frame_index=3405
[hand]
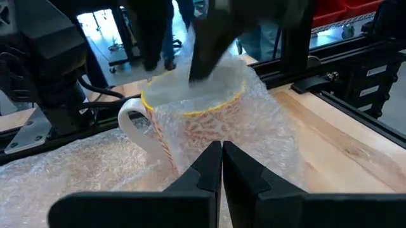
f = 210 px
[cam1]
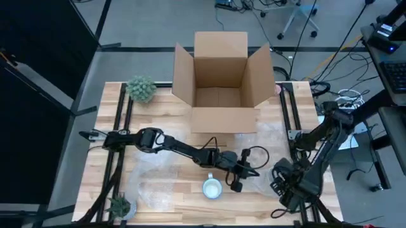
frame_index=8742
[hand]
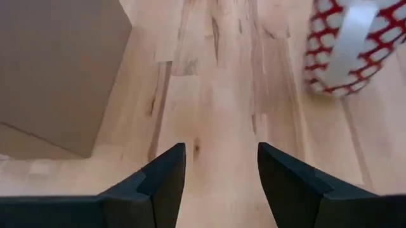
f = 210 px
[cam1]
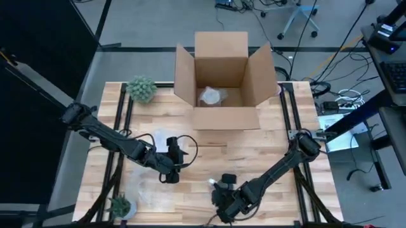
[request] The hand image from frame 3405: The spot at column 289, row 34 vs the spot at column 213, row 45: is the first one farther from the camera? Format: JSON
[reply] {"answer": true}
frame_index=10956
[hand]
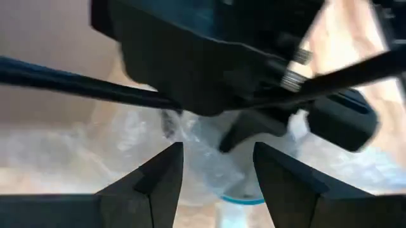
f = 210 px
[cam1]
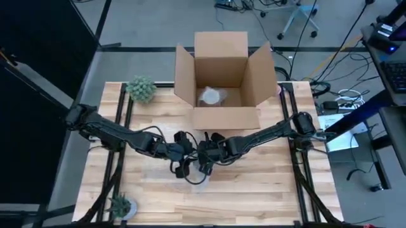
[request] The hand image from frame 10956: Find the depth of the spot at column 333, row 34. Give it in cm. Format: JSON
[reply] {"answer_cm": 38.6}
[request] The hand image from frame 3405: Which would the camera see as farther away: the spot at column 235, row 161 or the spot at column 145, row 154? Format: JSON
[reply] {"answer": "spot at column 145, row 154"}
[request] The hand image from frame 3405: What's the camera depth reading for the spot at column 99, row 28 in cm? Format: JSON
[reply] {"answer_cm": 277.2}
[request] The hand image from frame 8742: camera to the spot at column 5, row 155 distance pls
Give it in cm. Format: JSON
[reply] {"answer_cm": 26.2}
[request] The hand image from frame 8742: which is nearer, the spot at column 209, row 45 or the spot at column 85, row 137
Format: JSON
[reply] {"answer": "spot at column 85, row 137"}
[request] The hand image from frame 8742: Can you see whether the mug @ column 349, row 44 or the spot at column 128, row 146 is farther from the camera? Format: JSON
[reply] {"answer": "spot at column 128, row 146"}
